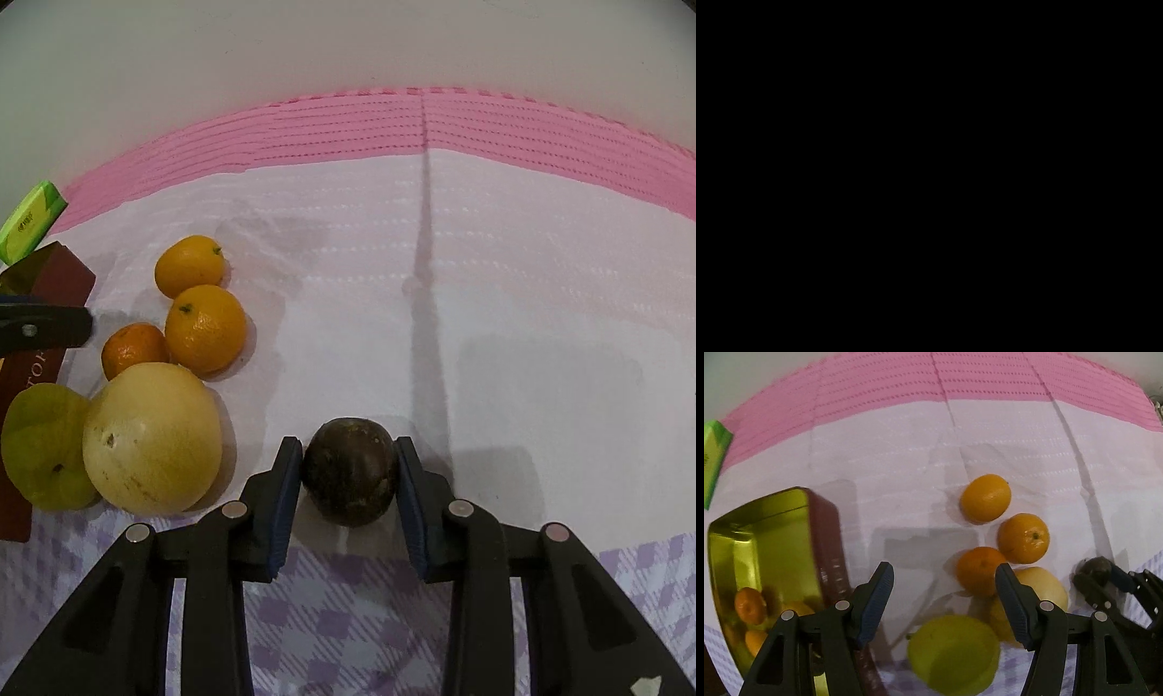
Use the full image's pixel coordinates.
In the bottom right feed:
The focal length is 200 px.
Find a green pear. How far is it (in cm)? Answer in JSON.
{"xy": [954, 655], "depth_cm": 9.9}
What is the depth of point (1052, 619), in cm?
6.4
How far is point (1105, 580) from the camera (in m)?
0.135
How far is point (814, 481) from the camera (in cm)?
16.7
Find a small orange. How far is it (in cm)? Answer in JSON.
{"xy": [980, 570], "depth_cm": 13.7}
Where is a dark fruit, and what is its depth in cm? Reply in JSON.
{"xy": [1095, 570], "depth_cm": 14.4}
